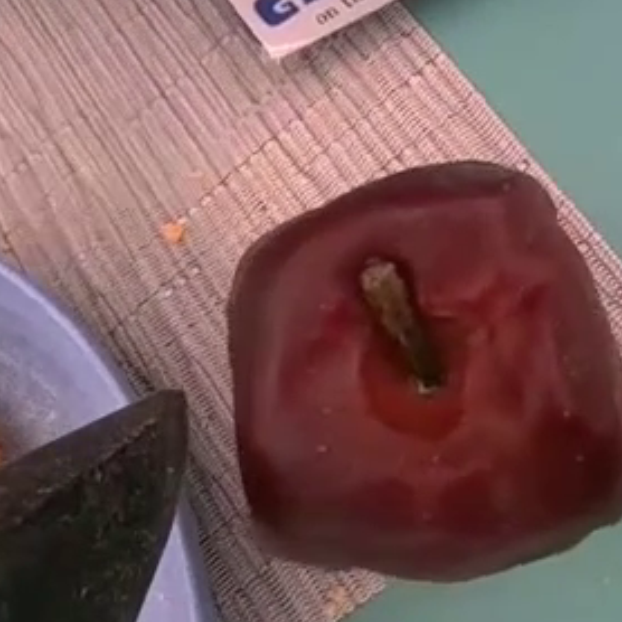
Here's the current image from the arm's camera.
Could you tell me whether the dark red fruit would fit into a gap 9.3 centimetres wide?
yes

